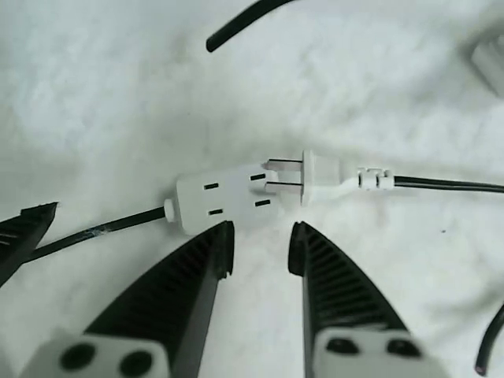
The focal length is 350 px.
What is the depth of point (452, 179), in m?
0.165
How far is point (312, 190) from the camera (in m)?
0.170
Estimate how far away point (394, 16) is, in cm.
17.7
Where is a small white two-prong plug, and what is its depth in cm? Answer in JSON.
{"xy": [327, 179], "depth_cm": 17.1}
